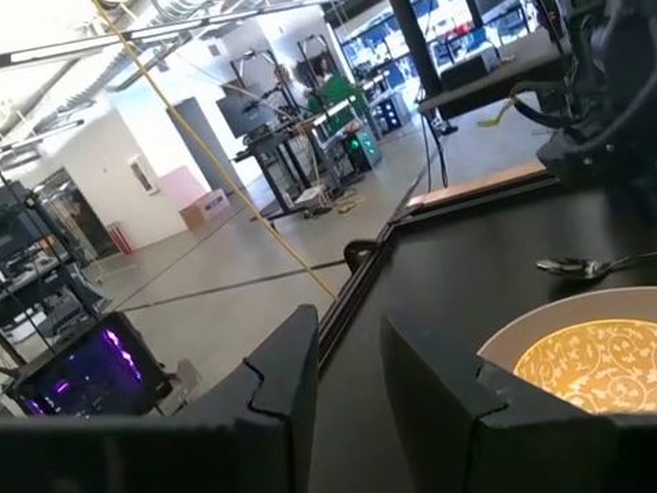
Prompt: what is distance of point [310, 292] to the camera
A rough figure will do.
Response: 3.0m.

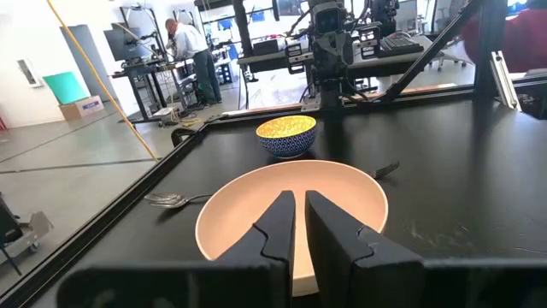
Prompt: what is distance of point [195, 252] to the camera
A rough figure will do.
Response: 0.4m.

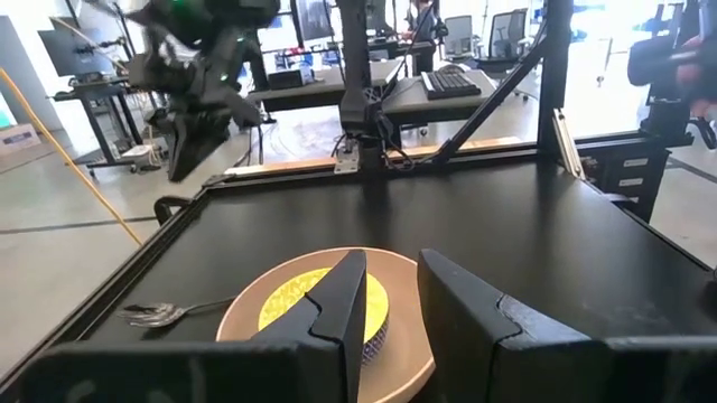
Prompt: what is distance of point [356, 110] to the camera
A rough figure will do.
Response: 0.7m.

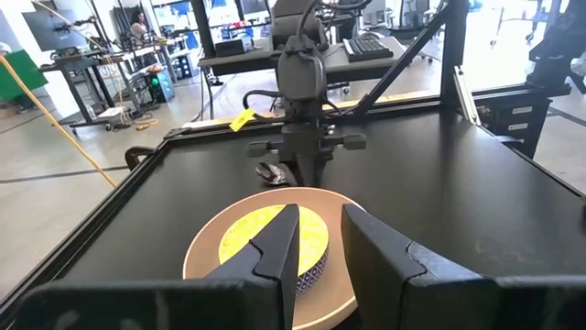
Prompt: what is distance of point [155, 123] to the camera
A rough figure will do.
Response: 4.0m.

